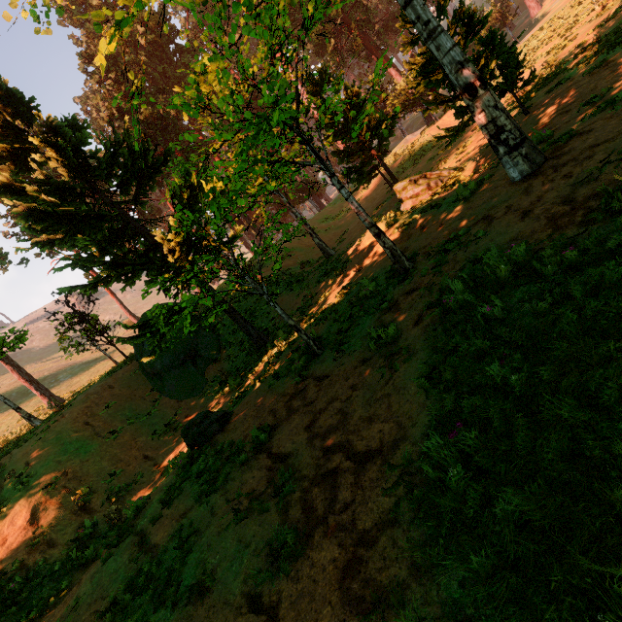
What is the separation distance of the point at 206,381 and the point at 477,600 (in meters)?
14.7

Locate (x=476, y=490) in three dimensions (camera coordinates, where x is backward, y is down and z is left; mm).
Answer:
(-2910, 1678, -1551)

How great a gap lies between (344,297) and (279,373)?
3.42m

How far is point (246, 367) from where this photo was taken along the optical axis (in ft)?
45.7

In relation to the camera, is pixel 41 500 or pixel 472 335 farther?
pixel 41 500

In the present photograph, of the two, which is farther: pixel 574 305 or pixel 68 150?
pixel 68 150

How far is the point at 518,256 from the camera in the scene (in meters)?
4.93

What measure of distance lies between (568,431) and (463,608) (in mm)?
1708

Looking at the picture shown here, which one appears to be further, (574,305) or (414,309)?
(414,309)

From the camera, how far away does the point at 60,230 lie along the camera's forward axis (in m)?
10.9

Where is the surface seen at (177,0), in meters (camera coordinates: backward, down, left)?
(-7.16, -7.15, 3.08)

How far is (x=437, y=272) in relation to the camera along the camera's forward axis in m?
7.07

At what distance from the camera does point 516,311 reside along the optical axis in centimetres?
431

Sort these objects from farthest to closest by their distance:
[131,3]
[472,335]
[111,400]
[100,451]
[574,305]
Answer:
[111,400], [100,451], [131,3], [472,335], [574,305]

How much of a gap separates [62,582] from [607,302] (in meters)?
12.7

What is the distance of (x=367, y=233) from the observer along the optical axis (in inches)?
538

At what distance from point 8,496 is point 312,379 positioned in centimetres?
1221

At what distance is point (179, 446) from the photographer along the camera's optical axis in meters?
12.4

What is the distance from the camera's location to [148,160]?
11586mm

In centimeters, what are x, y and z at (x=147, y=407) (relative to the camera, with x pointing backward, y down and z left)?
(-1470, 457, 774)

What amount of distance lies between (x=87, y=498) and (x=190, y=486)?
21.3ft

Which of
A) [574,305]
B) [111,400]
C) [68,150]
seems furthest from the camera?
[111,400]

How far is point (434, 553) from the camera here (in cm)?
275
